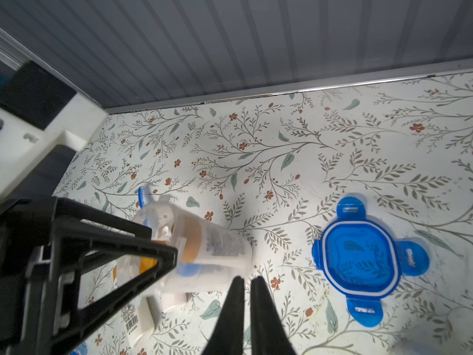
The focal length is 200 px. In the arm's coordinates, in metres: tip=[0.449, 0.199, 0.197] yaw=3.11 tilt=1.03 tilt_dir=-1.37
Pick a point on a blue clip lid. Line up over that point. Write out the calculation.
Blue clip lid: at (358, 255)
Spot straight below the gripper: (302, 294)
Gap right in the picture ≈ 0.072 m
Gap up in the picture ≈ 0.039 m
Picture right, in the arm's axes = (cos(yaw), sin(yaw)) = (cos(3.11), sin(3.11)) = (-1.000, 0.032)
Picture up, in the arm's axes = (-sin(yaw), cos(yaw)) = (-0.032, -1.000)
Move = gap right * picture right + gap up * picture up = 0.072 * (-1.000, 0.032) + 0.039 * (-0.032, -1.000) = (-0.073, -0.037) m
New position = tip + move = (0.449, 0.199) + (-0.073, -0.037) = (0.376, 0.162) m
Distance to move = sqrt((-0.073)^2 + (-0.037)^2) = 0.082 m
Lined up before the move (within 0.02 m)? 0.082 >= 0.02, so no
